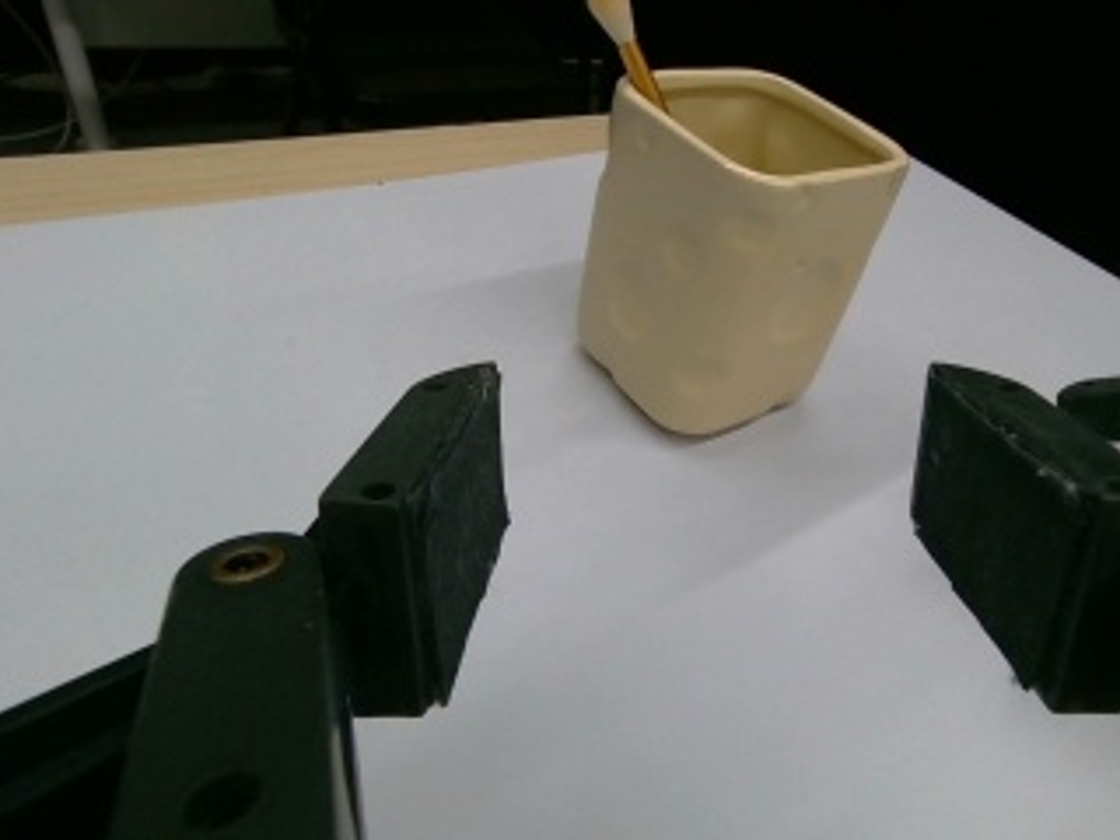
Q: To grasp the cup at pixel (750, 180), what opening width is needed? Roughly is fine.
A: 4 in
